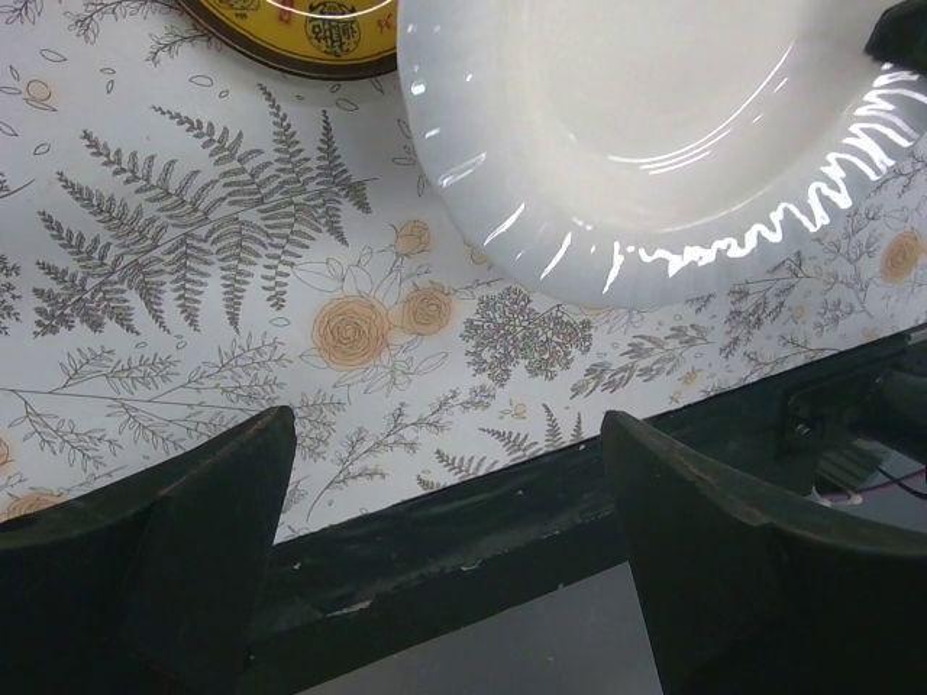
Question: Relative to my fingertips, how far to the side is the small brown-and-yellow patterned plate at (323, 39) (millimeters)? Leave out the unit. Use signs: + is right.
Answer: -53

Question: Relative to my fingertips, how far to the side is the white plate at (635, 152) (millimeters)? Leave out the unit. Count right as positive.
Answer: +60

Question: What is the remaining forward travel for the fingers to reach the white plate at (635, 152) (millimeters)? Leave out the unit.
Answer: 86

Question: remaining fingertip advance to the small brown-and-yellow patterned plate at (323, 39) (millimeters)? Leave out the unit.
Answer: 166

